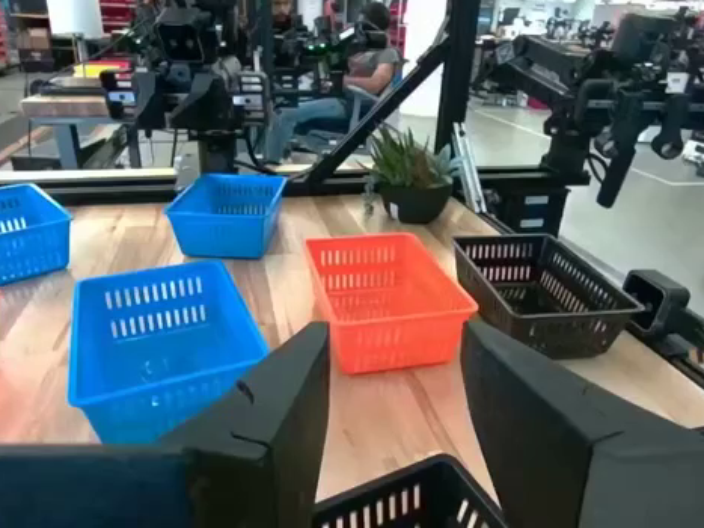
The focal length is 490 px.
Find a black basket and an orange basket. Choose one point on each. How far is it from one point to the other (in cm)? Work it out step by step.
Black basket: at (543, 294), depth: about 51.4 cm
Orange basket: at (400, 326), depth: about 36.1 cm
Difference in the image plane: about 16.5 cm
Depth difference = 51.4 - 36.1 = 15.3 cm
Total distance = sqrt(difference in the image plane^2 + depth difference^2) = sqrt(16.5^2 + 15.3^2) = 22.5 cm
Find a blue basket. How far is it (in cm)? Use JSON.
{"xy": [168, 341], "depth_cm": 41.5}
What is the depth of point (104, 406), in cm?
26.8
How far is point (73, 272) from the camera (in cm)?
52.0
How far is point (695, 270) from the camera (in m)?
2.746
